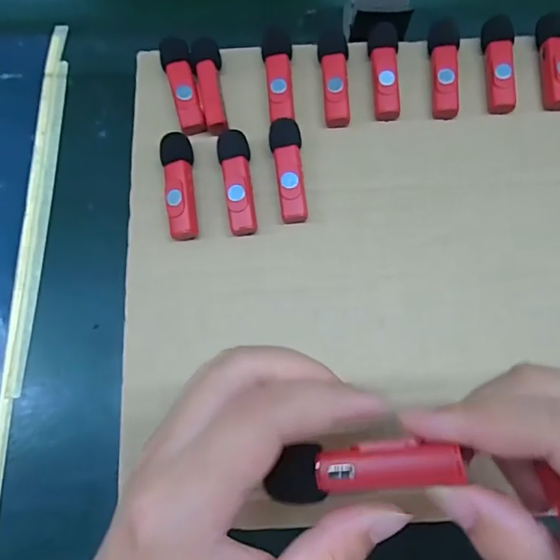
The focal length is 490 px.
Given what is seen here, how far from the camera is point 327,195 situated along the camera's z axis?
0.990ft

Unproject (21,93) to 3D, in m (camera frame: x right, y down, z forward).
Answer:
(-0.196, -0.141, 0.369)

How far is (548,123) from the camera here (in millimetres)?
317

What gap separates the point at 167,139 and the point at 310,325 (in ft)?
0.463

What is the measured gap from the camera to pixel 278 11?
0.392 m

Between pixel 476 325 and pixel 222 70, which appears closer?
pixel 476 325

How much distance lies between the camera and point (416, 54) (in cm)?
32.4

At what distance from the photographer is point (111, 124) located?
364 mm

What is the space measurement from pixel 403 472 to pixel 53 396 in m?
0.252

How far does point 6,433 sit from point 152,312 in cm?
12.8

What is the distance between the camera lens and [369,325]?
0.922 ft

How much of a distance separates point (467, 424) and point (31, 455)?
0.274 metres

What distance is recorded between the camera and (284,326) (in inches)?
11.12

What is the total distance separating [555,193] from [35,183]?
13.96 inches

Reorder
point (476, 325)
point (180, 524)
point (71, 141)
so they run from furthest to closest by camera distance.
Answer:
point (71, 141) → point (476, 325) → point (180, 524)

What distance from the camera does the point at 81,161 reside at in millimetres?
357

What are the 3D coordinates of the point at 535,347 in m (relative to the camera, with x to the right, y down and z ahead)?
(0.144, 0.038, 0.274)

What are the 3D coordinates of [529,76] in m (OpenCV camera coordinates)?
(0.167, -0.136, 0.325)

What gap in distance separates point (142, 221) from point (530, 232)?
239 mm

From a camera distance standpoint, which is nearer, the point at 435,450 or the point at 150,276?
the point at 435,450

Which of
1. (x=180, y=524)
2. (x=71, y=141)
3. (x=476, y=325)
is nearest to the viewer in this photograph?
(x=180, y=524)

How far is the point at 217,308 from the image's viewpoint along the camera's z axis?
285mm

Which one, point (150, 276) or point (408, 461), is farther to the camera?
point (150, 276)
